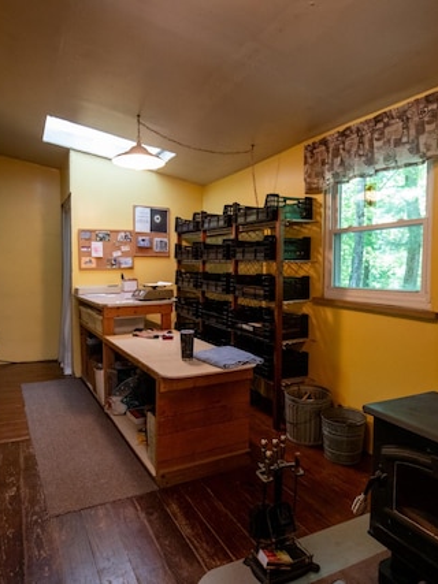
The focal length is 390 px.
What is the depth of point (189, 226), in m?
4.34
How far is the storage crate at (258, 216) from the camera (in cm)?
310.6
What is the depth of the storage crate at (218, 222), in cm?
371.5
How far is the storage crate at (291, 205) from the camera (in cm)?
298.0
